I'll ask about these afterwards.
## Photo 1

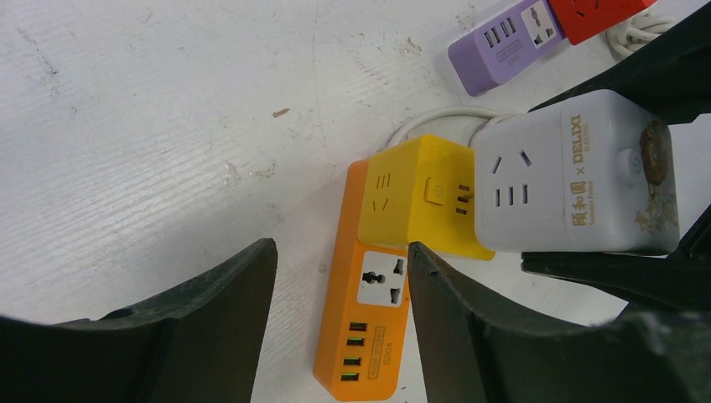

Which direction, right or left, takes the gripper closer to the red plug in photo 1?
Right.
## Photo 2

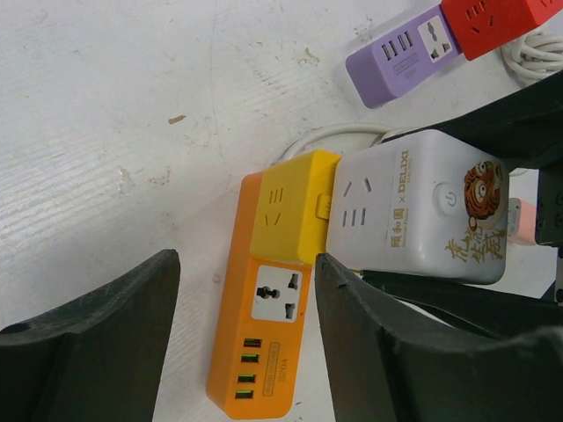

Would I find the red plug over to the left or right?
Right.
